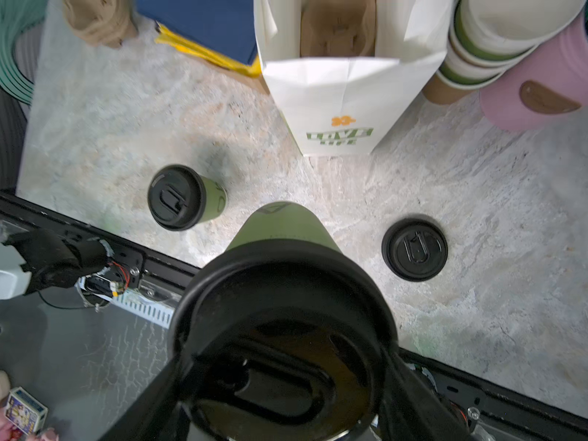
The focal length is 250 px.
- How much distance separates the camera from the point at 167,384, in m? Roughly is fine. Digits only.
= 0.07
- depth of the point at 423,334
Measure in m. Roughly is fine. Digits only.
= 0.40
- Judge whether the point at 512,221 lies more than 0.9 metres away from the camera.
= no
